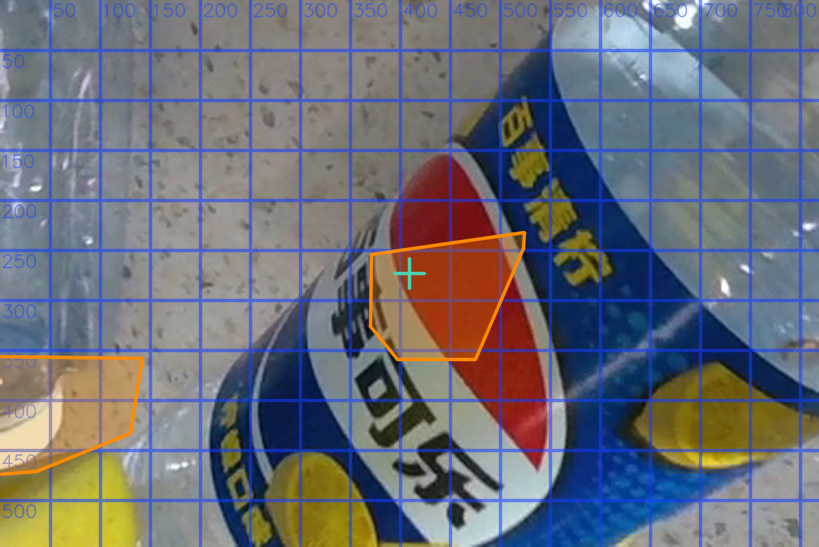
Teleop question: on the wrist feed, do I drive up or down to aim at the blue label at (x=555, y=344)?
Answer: Up.
